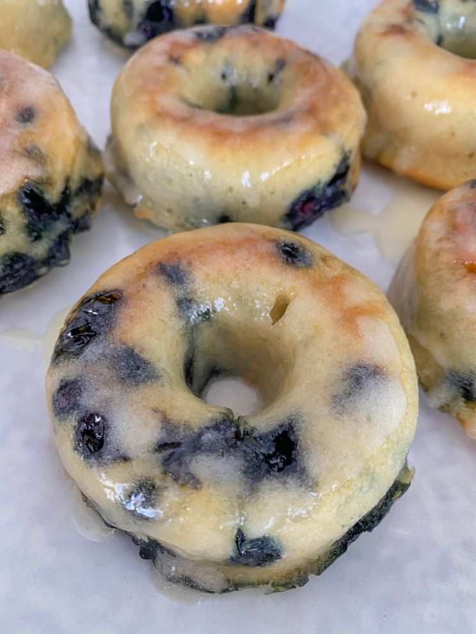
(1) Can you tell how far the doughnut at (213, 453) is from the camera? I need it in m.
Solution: About 0.181 m
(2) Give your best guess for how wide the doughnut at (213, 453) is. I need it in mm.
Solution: About 73 mm
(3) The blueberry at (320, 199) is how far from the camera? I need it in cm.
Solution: About 24.2 cm
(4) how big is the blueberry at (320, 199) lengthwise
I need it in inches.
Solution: About 0.8 in
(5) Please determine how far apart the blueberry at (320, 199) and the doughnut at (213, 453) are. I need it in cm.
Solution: About 8.7 cm
